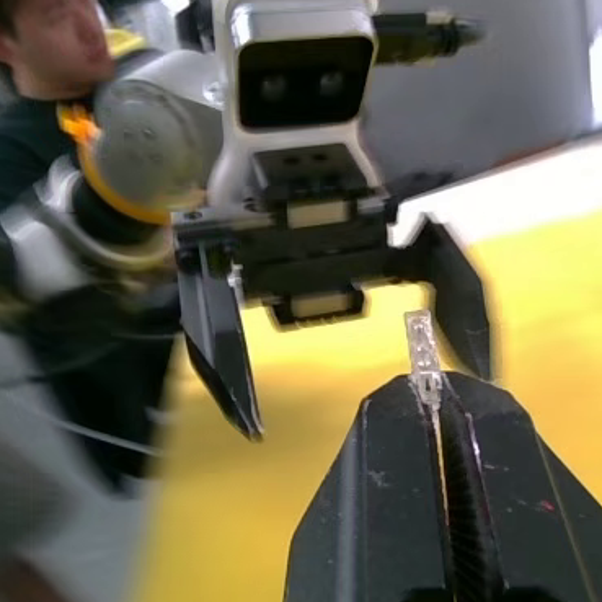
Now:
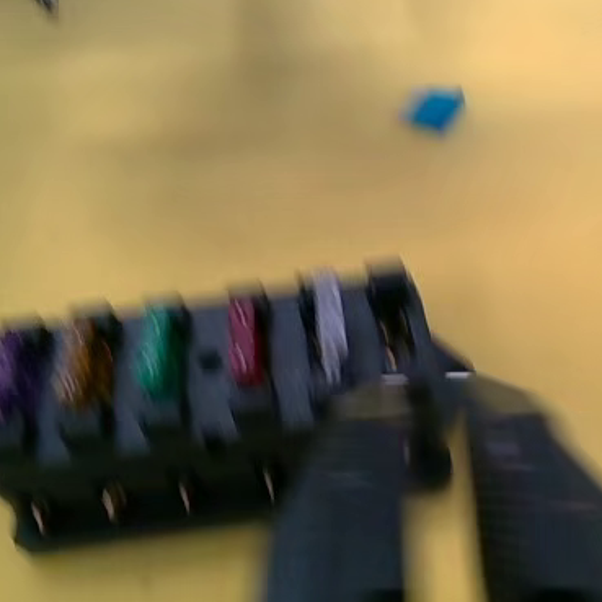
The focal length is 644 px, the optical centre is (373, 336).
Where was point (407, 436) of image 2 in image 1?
on the gripper
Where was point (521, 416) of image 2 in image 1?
on the gripper
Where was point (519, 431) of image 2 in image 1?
on the gripper
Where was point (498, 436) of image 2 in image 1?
on the gripper
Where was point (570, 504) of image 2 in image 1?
on the gripper
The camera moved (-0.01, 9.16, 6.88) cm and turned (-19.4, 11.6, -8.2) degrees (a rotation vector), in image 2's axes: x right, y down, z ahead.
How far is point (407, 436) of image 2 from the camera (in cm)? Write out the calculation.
Match in image 1: it moves with the camera, so can't triangulate
Depth ≈ 7.8 cm
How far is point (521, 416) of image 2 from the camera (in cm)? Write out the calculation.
Match in image 1: it moves with the camera, so can't triangulate
Depth ≈ 8.0 cm
